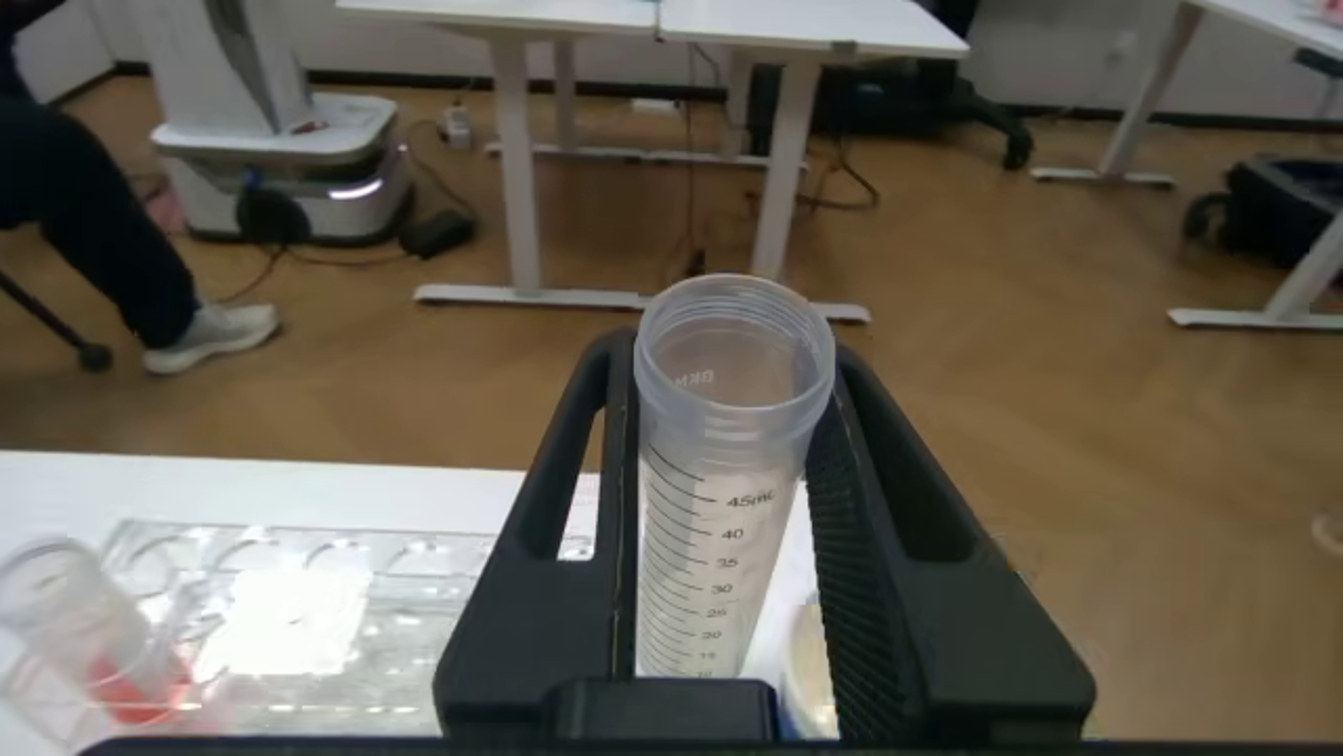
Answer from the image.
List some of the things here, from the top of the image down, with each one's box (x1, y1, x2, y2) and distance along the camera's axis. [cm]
- black office chair: [747, 0, 1035, 170]; 274.9 cm
- white mobile robot base: [134, 0, 411, 246]; 176.3 cm
- black power adapter: [399, 210, 476, 260]; 191.3 cm
- black office chair: [0, 271, 113, 374]; 149.5 cm
- white sneaker: [143, 302, 279, 376]; 152.6 cm
- white desk: [0, 452, 816, 756]; 39.7 cm
- clear plastic well plate: [4, 521, 495, 752]; 27.9 cm
- clear plastic cup: [0, 538, 191, 724]; 23.0 cm

